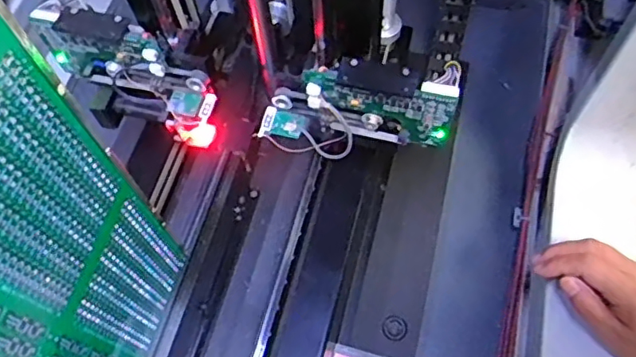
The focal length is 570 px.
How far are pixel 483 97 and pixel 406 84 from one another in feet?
1.034

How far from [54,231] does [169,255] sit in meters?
0.150

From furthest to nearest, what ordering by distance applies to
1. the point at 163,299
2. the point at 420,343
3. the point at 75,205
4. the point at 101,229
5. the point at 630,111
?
the point at 420,343, the point at 630,111, the point at 163,299, the point at 101,229, the point at 75,205

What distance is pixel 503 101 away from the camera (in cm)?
72.1

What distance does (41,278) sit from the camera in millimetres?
267

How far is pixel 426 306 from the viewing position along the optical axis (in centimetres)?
60.0

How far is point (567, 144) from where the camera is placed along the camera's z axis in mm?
552

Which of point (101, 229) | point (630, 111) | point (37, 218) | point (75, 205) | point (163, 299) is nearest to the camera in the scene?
point (37, 218)

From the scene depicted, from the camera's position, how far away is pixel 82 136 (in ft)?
0.906

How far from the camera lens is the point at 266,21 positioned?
19.79 inches

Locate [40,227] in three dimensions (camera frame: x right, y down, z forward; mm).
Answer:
(-126, 22, 258)

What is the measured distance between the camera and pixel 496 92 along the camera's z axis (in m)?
0.720

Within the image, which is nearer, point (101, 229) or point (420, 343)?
point (101, 229)

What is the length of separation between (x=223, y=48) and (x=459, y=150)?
30.0 centimetres

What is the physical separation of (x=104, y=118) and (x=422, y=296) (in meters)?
0.371

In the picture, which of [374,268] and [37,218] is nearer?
[37,218]

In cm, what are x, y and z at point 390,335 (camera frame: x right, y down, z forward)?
(7.5, 16.1, 58.2)

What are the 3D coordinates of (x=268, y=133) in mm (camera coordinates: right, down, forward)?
(-42, -39, 489)

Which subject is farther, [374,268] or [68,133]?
[374,268]

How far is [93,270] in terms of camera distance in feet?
1.026

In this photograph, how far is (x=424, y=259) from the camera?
2.043 ft

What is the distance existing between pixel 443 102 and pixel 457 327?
27.5 cm

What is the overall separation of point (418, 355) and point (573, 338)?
14.7 centimetres
